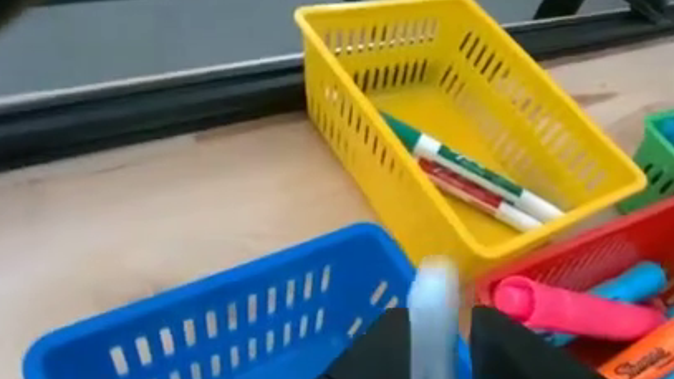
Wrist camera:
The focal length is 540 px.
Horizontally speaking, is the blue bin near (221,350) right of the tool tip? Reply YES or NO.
NO.
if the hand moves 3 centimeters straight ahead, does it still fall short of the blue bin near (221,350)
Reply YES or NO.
YES.
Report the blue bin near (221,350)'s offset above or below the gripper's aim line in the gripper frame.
Down: 4.2 centimeters.
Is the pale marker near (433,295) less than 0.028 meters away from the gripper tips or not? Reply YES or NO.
YES.
